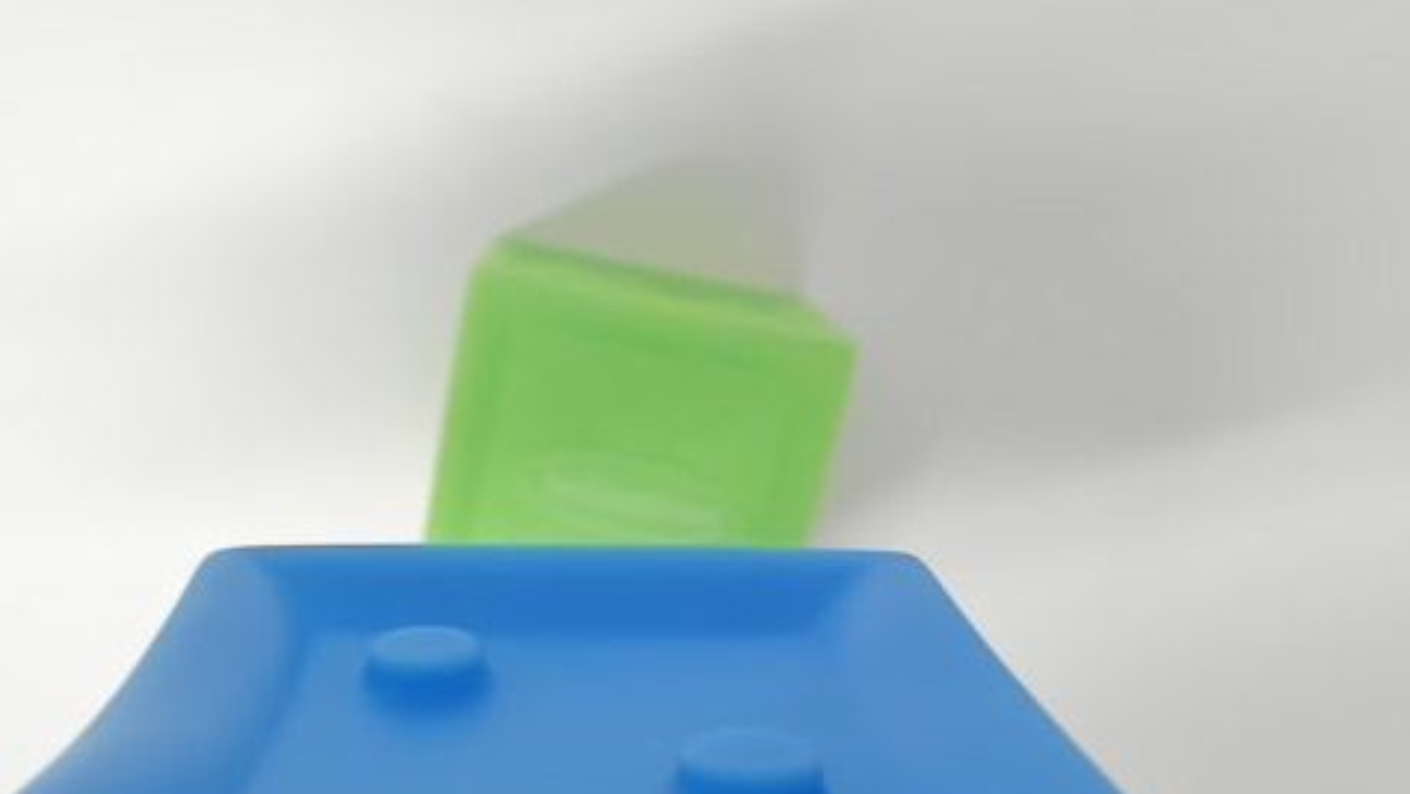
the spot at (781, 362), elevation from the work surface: 5.2 centimeters.
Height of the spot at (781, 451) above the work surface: 5.2 centimeters.
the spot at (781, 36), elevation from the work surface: 0.0 centimeters.
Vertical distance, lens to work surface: 25.5 centimeters.
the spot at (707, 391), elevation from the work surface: 5.2 centimeters.
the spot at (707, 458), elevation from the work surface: 5.2 centimeters.
